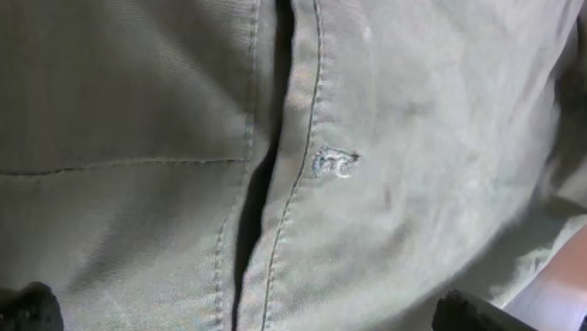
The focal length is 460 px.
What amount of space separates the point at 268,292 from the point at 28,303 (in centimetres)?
8.1

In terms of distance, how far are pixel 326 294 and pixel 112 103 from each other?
113 millimetres

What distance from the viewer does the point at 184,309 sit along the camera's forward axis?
124 millimetres

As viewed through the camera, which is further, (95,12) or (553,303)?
(553,303)

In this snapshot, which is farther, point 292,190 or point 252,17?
point 292,190

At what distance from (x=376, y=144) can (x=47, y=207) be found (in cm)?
13.1

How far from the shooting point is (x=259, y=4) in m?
0.127

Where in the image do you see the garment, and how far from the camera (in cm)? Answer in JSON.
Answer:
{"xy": [75, 67], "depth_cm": 9.2}

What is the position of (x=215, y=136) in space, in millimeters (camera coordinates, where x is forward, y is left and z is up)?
(124, 21, 8)

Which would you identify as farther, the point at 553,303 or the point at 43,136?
the point at 553,303

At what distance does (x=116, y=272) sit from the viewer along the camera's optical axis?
0.106 metres

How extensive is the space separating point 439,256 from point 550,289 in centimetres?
33.3

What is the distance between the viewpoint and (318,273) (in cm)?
17.2

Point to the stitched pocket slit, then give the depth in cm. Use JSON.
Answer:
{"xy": [265, 180], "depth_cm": 14.1}

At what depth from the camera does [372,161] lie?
0.189 meters

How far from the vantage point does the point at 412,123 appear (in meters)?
0.212

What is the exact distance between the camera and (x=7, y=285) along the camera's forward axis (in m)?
0.087

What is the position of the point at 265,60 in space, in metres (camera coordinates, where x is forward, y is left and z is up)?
(0.132, 0.008, 0.031)

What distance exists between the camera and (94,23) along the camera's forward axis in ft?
0.307
